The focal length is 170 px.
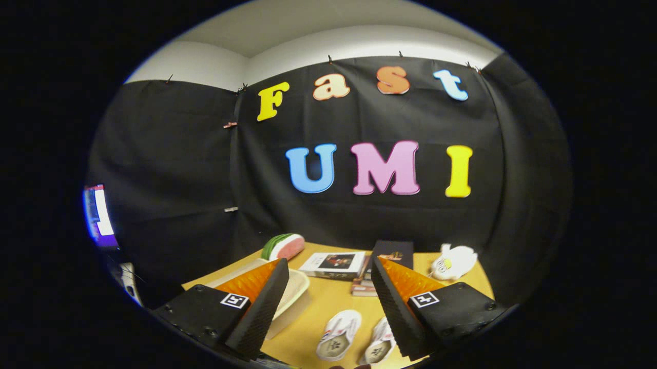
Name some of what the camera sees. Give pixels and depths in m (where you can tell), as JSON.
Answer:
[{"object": "cream storage box", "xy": [292, 294]}, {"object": "wooden table", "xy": [328, 302], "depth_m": 0.446}, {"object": "book", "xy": [333, 265], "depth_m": 0.608}]

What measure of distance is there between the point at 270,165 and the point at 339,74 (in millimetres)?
849

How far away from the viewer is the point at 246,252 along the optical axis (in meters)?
1.11

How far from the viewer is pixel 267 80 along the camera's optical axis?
3.395 feet

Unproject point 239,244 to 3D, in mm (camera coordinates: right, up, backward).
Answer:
(-715, -466, -1091)

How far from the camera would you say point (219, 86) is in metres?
0.98

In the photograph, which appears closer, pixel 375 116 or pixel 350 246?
pixel 375 116

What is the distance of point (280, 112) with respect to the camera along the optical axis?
1017 mm

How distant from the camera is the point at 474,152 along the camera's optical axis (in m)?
0.66

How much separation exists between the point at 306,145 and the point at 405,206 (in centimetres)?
70.6

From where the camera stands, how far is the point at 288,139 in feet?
3.35

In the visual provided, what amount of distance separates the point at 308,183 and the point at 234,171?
0.64 metres

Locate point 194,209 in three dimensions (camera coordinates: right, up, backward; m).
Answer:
(-0.908, -0.140, -0.816)

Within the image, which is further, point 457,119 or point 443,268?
point 457,119

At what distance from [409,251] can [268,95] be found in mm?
1457

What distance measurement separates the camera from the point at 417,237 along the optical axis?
2.743ft

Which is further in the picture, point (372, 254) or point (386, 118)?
point (386, 118)

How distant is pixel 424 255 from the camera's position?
696mm
